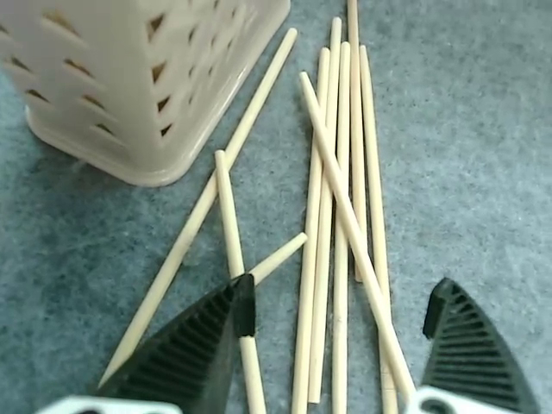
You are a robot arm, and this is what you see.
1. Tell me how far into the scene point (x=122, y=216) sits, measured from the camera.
17.1 centimetres.
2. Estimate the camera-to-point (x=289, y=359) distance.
16.2 centimetres.
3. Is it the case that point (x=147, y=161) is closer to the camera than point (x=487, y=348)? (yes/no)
No.
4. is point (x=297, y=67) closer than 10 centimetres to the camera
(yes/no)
No.
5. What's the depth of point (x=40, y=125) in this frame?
17.6 centimetres.
